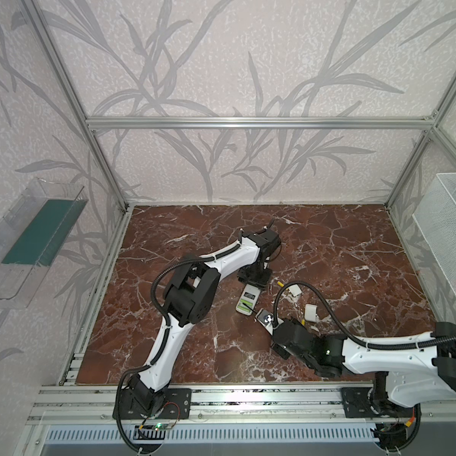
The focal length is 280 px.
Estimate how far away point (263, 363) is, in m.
0.83
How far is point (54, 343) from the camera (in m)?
0.84
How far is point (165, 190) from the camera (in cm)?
124.1
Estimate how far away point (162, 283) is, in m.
1.00
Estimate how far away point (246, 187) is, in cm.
123.4
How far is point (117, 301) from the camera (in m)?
0.96
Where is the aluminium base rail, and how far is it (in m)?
(52, 404), 0.769 m
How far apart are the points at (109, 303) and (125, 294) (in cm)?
5.5
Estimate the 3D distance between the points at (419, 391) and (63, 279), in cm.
99.9
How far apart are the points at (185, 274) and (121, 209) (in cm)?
82.4
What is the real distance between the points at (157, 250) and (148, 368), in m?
0.52
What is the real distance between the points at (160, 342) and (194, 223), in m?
0.63
